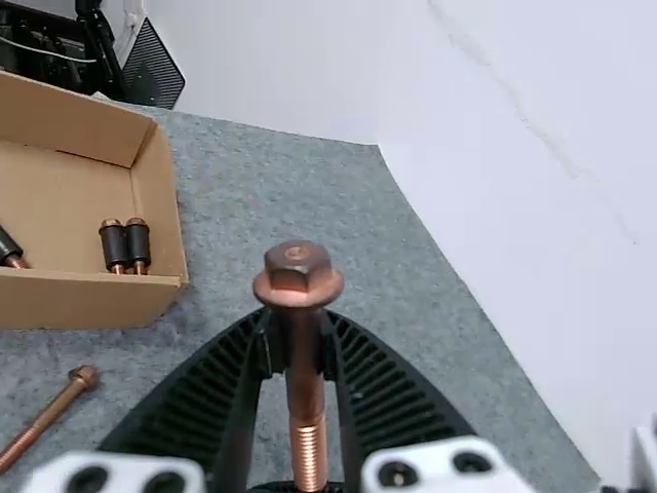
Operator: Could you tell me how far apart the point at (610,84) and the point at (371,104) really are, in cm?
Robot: 31.7 cm
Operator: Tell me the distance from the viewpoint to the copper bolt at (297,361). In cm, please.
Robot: 12.4 cm
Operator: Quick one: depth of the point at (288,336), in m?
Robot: 0.121 m
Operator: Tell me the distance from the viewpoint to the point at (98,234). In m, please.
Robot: 0.396 m
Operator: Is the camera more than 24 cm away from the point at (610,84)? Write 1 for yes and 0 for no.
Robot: 1
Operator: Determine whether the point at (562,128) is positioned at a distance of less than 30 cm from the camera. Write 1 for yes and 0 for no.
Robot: 0
